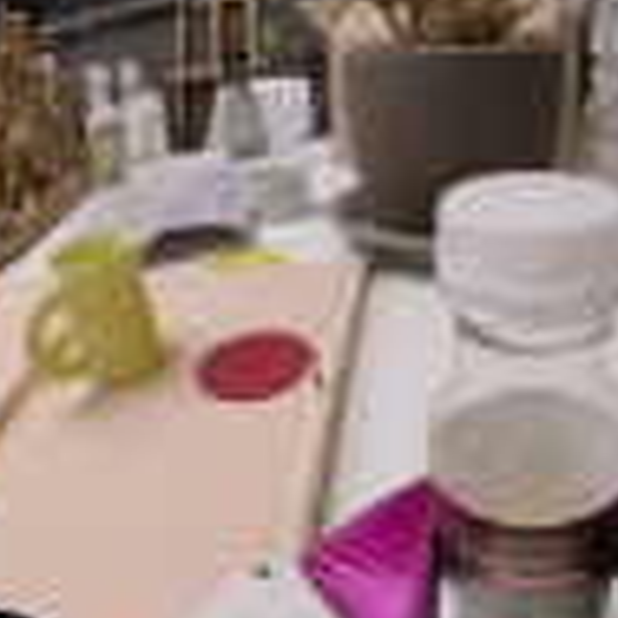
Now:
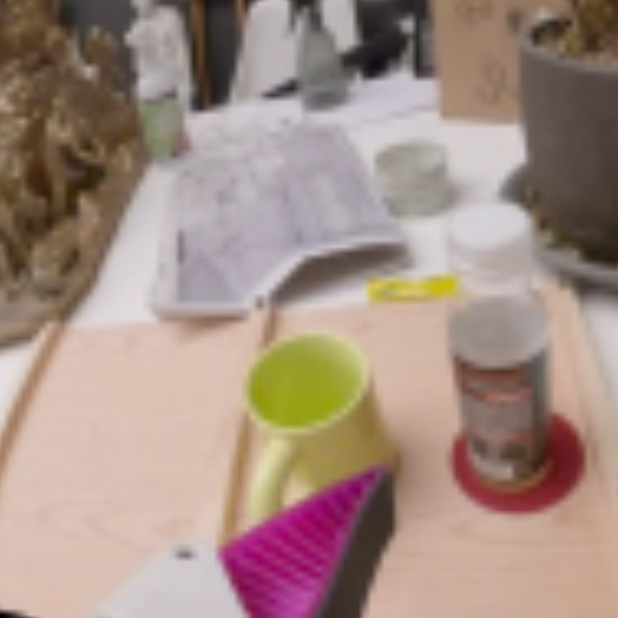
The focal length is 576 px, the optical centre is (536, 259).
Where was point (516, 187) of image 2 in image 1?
[354, 194]
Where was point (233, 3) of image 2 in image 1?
[210, 92]
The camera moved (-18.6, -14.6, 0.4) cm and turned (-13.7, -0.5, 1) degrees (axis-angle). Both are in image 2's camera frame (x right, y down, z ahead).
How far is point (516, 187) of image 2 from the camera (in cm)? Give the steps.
In image 1: (354, 194)
Lens distortion: too large to triangulate
Depth by eye ≈ 59.6 cm
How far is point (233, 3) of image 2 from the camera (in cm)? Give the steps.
In image 1: (210, 92)
Lens distortion: too large to triangulate
Depth by eye ≈ 204.1 cm
